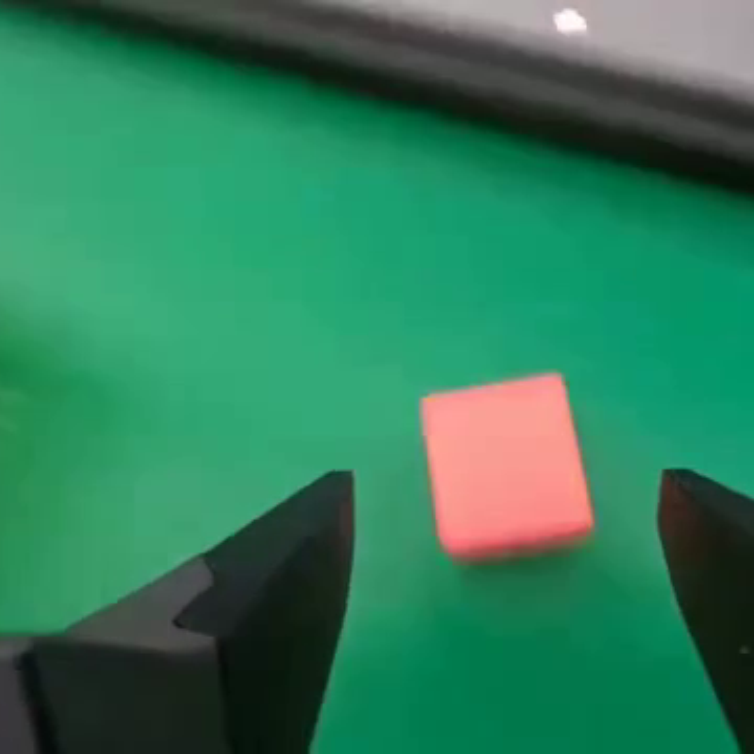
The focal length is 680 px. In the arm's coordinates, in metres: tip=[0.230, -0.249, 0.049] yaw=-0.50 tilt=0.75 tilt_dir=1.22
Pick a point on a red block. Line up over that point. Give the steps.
Red block: at (503, 466)
Spot straight below the gripper: (509, 521)
Gap right in the image ≈ 0.000 m
Gap up in the image ≈ 0.011 m
Image right, in the arm's axes = (cos(yaw), sin(yaw)) = (cos(-0.50), sin(-0.50)) = (0.878, -0.479)
Image up, in the arm's axes = (-sin(yaw), cos(yaw)) = (0.479, 0.878)
Move = gap right · image right + gap up · image up = 0.000 · (0.878, -0.479) + 0.011 · (0.479, 0.878) = (0.005, 0.010) m
New position = tip + move = (0.230, -0.249) + (0.005, 0.010) = (0.235, -0.239) m
Distance to move = √(0.005² + 0.010²) = 0.011 m
Lined up before the move (within 0.02 m)? 0.011 < 0.02, so yes
